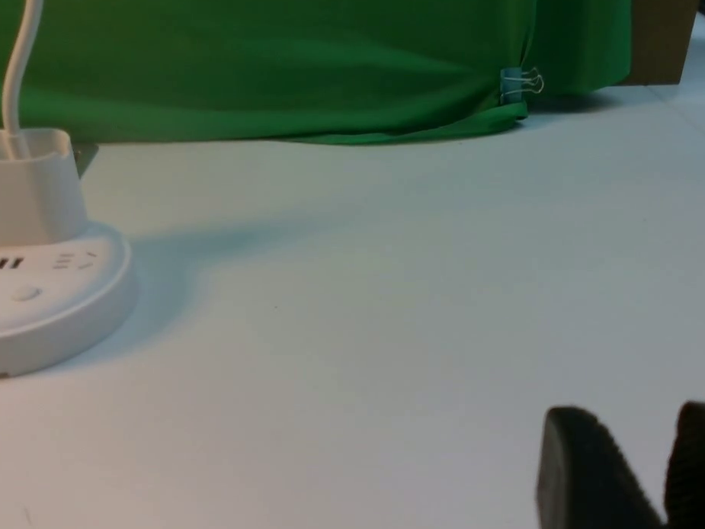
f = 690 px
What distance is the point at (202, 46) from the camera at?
597mm
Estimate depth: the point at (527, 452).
316mm
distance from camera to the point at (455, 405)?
343mm
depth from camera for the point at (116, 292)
399mm
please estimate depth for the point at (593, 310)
406mm
